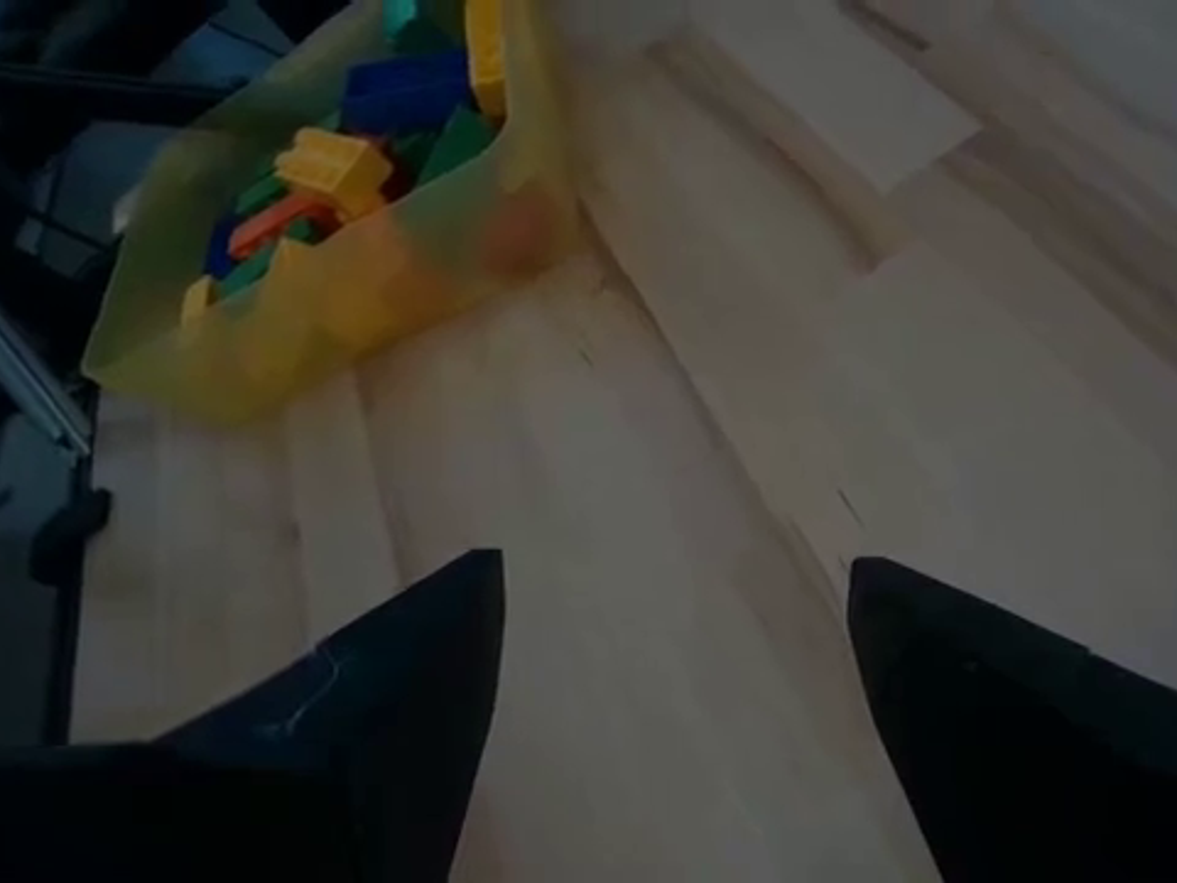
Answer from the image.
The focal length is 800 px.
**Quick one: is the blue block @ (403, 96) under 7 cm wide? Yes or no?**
Yes

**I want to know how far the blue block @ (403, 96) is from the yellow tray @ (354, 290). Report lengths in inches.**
Approx. 4 in

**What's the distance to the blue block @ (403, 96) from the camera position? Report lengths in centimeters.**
Approx. 39 cm

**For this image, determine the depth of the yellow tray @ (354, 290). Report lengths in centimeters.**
Approx. 36 cm

